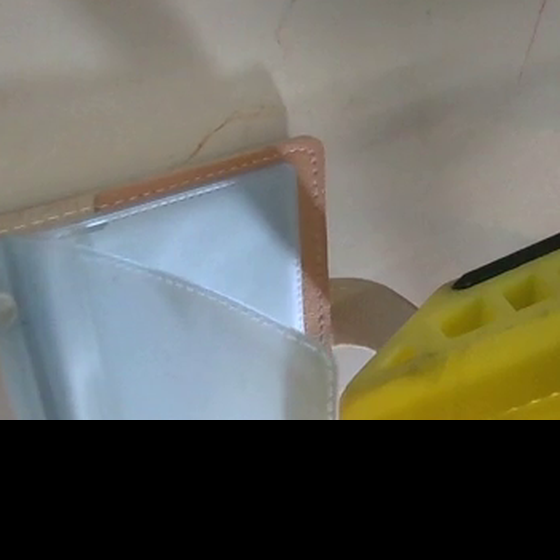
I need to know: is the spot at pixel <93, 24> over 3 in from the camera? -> Yes.
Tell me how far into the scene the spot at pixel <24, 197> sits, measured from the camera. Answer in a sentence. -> Looking through the camera, the spot at pixel <24, 197> is about 4.3 in away.
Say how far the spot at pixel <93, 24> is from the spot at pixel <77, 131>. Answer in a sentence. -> The direct distance between the spot at pixel <93, 24> and the spot at pixel <77, 131> works out to 0.7 in.
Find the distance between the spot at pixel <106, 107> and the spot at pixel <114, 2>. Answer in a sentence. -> The real-world distance between the spot at pixel <106, 107> and the spot at pixel <114, 2> is approximately 0.7 in.
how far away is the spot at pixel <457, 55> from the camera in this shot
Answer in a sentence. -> The z-distance from the camera to the spot at pixel <457, 55> is 7.5 in.
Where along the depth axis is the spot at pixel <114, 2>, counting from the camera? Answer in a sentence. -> The photo places the spot at pixel <114, 2> at a depth of 4.5 in.
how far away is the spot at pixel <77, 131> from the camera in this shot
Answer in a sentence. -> From the viewpoint of this photo, the spot at pixel <77, 131> is 4.5 in away.
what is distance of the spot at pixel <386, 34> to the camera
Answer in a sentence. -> The spot at pixel <386, 34> sits 6.5 in from the camera.
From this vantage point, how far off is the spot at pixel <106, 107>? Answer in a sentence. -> The spot at pixel <106, 107> lies at roughly 4.6 in from the camera.
